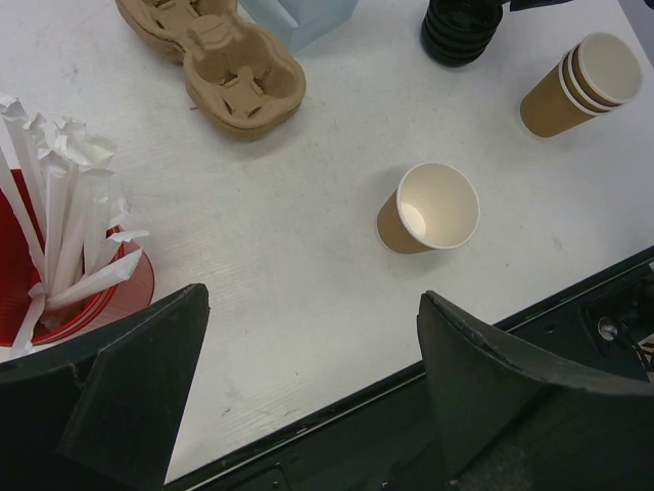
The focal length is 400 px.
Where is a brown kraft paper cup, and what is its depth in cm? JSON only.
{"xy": [548, 113], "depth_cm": 49.5}
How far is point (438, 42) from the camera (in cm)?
50.5
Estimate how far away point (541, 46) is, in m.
0.59
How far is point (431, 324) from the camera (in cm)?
12.8
